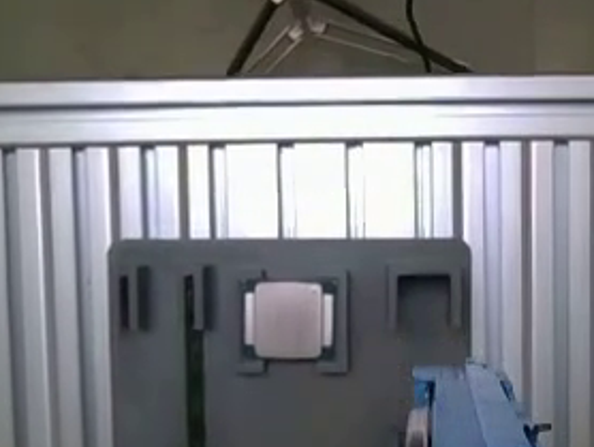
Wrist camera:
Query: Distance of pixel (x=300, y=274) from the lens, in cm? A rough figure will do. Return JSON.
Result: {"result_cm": 48}
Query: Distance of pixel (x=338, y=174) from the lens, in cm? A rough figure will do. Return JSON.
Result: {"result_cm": 49}
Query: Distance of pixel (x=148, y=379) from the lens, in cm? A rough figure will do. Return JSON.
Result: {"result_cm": 49}
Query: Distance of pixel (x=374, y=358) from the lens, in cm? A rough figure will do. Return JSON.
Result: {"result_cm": 47}
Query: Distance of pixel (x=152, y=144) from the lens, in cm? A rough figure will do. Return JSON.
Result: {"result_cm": 50}
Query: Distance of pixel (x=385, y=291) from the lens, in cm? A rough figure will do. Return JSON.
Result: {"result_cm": 47}
